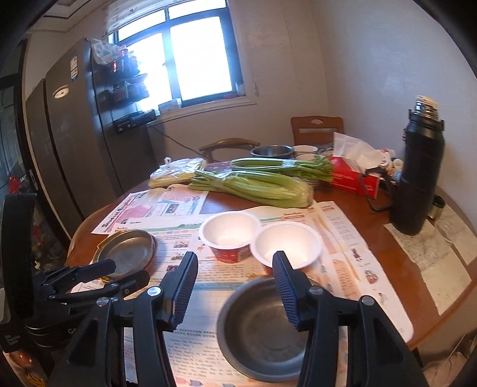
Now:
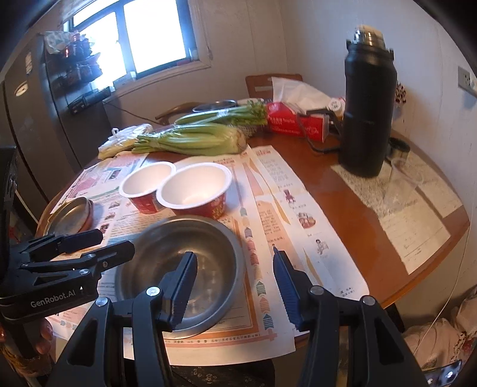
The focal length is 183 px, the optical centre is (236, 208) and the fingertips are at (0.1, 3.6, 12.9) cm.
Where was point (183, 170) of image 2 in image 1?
[271, 227]
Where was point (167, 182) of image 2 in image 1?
[258, 238]
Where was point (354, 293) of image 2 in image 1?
[404, 333]
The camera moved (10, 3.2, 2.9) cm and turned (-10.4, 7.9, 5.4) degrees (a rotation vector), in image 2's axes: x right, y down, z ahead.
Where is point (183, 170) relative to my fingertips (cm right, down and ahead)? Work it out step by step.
Match in image 1: (271, 227)
Lens distortion: small
Without the rotation = (271, 227) rotated by (10.4, -7.9, -5.4) degrees = (245, 192)
Parallax in x = 245 - 183 = 62 px
Pixels from centre = 245 - 236 = 9 px
Depth = (focal length · move right - pixels from centre · move ahead) / parallax = (183 · 10 - 9 · 2.9) / 62 = (1830 - 26.1) / 62 = 1803.9 / 62 = 29.1 cm
Right of the camera ≈ -8.7 cm
Down from the camera ≈ -6.2 cm
Offset = (right, down, depth) - fingertips = (-8.7, -6.2, 29.1) - (0.1, 3.6, 12.9) = (-8.8, -9.8, 16.2) cm
Between the fingers? no
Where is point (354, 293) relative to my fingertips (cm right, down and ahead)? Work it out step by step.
Match in image 1: (404, 333)
Lens distortion: too large to triangulate
Depth ≈ 15.6 cm
Right of the camera ≈ 13.0 cm
Down from the camera ≈ 9.5 cm
Offset = (right, down, depth) - fingertips = (13.0, 9.5, 15.6) - (0.1, 3.6, 12.9) = (12.9, 5.9, 2.7) cm
Between the fingers? no
